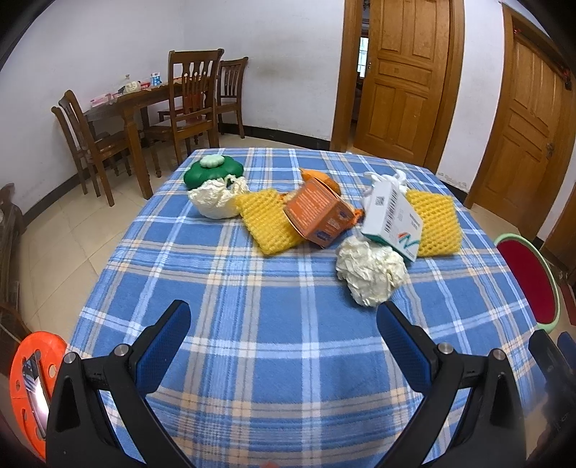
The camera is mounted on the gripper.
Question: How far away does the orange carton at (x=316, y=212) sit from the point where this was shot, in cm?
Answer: 19.8 centimeters

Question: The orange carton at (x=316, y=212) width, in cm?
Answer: 5.9 centimeters

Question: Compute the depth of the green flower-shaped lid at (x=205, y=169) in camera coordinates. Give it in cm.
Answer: 30.7 centimeters

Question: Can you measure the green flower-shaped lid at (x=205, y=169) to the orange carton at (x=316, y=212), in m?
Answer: 0.202 meters

